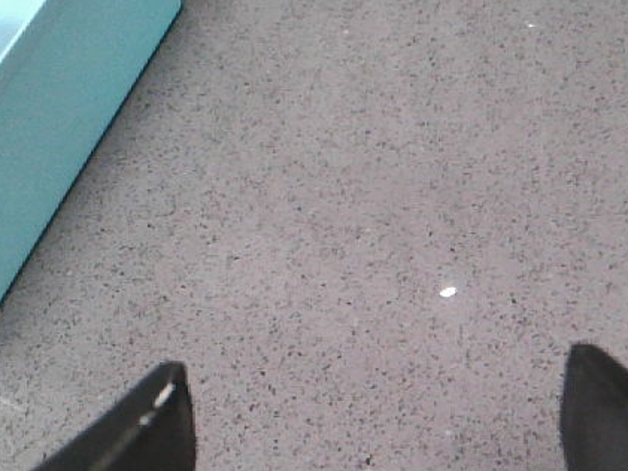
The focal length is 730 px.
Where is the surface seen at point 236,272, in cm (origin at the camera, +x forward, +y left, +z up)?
(43.1, 4.5, -2.1)

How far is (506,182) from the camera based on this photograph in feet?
1.33

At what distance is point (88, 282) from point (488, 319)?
0.24m

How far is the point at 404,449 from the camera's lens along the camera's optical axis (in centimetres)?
35.3

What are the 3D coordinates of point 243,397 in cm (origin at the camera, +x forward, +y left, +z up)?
(39.1, 3.6, -8.4)

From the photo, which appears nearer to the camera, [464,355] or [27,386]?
[464,355]

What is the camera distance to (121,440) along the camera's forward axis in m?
0.09

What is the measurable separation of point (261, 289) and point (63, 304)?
0.12m

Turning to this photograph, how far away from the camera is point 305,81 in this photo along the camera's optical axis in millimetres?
490

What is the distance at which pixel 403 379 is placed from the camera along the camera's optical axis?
37.0 cm

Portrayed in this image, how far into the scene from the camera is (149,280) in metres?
0.45

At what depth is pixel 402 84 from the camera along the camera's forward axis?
0.46 meters

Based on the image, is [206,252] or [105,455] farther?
[206,252]

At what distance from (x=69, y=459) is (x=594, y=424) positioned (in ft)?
0.22

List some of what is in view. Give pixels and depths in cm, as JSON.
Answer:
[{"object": "box", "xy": [63, 121], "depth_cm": 47.4}]

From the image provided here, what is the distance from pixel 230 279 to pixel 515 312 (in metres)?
0.16

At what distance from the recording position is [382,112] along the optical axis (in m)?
0.46

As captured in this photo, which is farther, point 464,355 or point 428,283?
point 428,283
